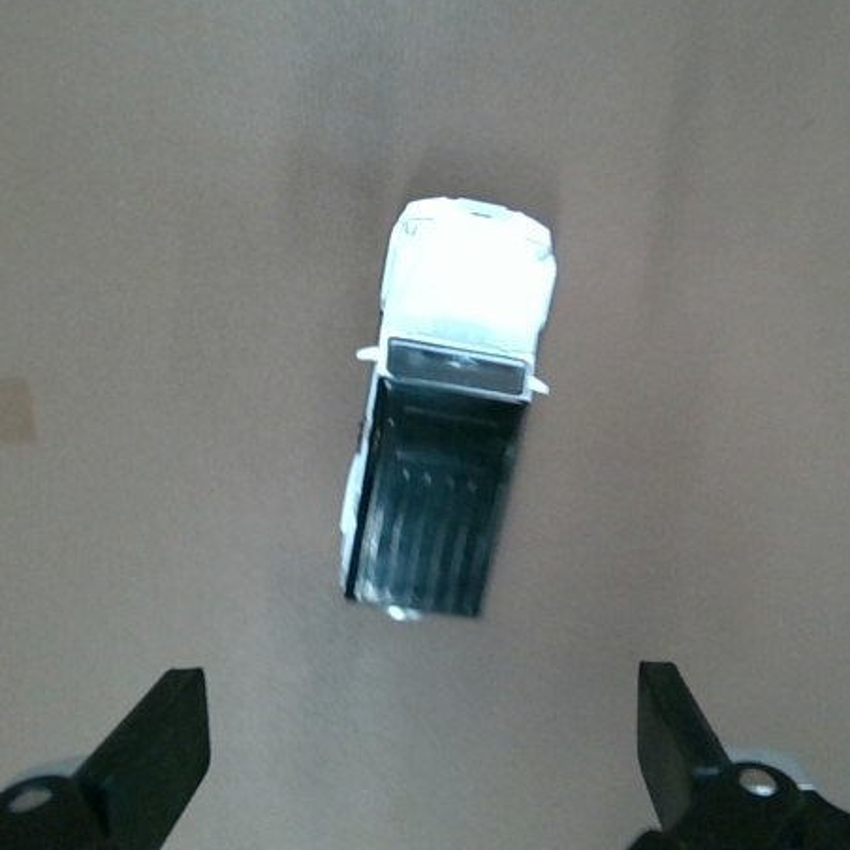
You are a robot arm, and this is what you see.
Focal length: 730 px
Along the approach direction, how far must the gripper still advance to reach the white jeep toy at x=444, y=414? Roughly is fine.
5 cm

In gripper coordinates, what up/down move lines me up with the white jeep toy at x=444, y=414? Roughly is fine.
6 cm up

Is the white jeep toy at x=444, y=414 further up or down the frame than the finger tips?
up

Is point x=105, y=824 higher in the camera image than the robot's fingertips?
no

